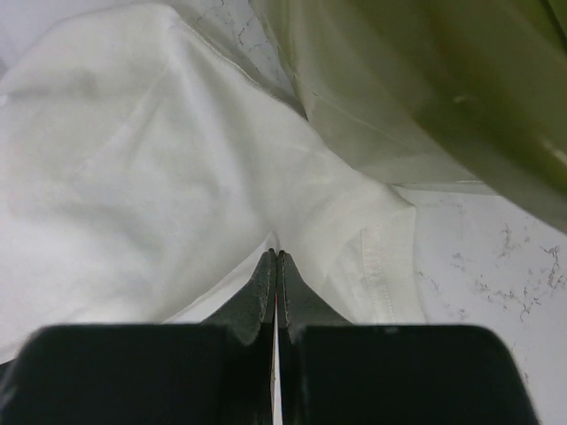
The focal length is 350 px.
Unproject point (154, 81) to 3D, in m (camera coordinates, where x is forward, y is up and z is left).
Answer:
(0.198, 0.076, 0.073)

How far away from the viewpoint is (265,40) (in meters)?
0.20

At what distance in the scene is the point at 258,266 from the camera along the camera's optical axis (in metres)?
0.13

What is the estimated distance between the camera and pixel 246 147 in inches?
7.84

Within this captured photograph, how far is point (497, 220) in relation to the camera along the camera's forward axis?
7.81 inches

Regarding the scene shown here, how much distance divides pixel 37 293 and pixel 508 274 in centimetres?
28.3

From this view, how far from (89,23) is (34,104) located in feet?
0.18

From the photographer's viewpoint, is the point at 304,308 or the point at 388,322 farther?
the point at 388,322

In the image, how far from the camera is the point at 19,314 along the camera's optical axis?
211 millimetres

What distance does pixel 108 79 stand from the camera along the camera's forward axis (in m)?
0.20

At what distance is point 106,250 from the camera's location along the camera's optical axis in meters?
0.21

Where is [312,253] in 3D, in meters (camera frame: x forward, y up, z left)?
(0.195, -0.023, -0.017)

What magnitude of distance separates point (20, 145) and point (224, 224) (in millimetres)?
129

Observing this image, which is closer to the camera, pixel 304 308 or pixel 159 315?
pixel 304 308

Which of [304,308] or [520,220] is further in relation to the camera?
[520,220]

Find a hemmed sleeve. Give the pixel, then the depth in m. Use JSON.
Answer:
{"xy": [380, 256], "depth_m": 0.199}

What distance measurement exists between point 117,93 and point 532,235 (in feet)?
0.83

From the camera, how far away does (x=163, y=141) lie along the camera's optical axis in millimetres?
202
